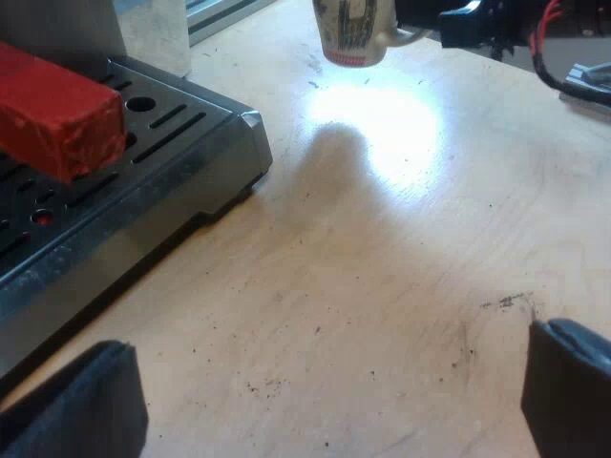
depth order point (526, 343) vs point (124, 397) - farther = point (526, 343)
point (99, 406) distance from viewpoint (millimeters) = 104
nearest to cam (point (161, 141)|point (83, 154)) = point (83, 154)
